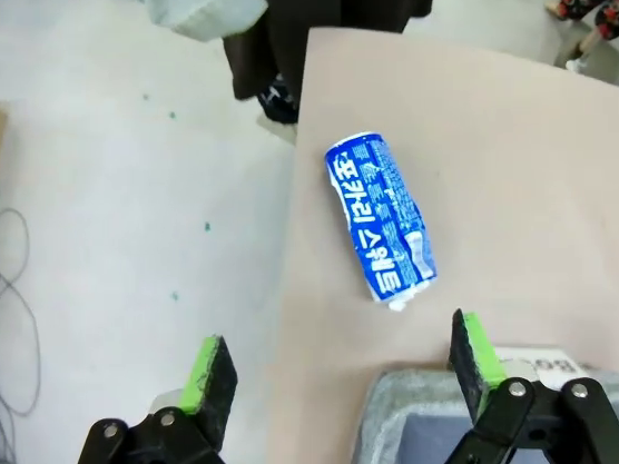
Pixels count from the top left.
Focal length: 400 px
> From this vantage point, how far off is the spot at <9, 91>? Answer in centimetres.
134.4 centimetres
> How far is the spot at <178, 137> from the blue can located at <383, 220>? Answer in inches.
44.1 inches
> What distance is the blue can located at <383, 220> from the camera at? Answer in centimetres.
30.0 centimetres
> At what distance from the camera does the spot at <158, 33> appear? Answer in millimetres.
1323 millimetres
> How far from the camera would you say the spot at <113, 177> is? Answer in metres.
1.260 metres
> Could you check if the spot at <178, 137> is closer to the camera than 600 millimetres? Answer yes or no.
no
